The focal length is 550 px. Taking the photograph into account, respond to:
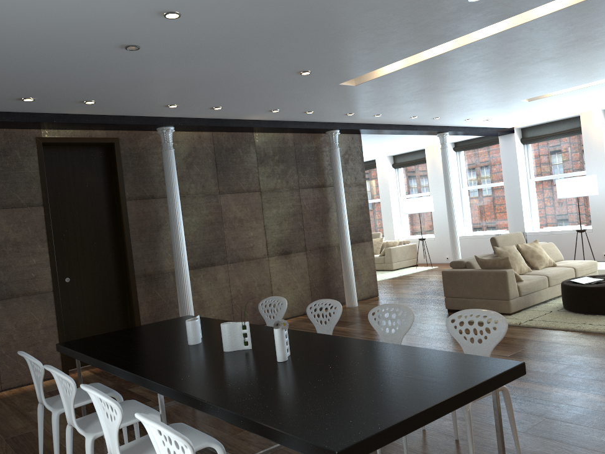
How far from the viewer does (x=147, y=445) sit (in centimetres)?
285

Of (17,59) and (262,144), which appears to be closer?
(17,59)

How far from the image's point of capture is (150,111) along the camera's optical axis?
21.6 ft

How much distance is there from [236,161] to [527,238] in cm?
731

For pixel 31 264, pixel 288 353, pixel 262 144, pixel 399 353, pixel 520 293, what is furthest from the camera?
pixel 262 144

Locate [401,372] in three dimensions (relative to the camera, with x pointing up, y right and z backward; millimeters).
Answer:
(-693, 471, -2626)

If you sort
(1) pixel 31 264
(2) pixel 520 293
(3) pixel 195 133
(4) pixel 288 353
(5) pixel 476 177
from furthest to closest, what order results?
(5) pixel 476 177, (3) pixel 195 133, (2) pixel 520 293, (1) pixel 31 264, (4) pixel 288 353

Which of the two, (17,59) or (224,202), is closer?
(17,59)

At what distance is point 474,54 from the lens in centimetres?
564

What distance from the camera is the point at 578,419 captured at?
11.9 feet

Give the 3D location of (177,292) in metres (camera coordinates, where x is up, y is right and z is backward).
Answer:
(-0.86, -1.63, -7.18)

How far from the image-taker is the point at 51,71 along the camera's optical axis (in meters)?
4.69

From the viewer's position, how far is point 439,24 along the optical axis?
459 cm

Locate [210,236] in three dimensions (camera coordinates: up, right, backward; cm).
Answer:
(-14, -130, -777)

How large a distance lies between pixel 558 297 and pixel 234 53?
5.69 metres

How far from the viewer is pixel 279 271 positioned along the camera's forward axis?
848 centimetres

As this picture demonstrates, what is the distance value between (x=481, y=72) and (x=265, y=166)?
343cm

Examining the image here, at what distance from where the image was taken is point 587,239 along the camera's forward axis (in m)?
11.2

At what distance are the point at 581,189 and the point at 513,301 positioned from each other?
4.25m

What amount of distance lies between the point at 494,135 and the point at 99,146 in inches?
338

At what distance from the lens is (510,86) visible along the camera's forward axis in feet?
24.6

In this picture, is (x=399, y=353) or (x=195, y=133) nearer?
(x=399, y=353)

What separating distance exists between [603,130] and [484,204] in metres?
3.24
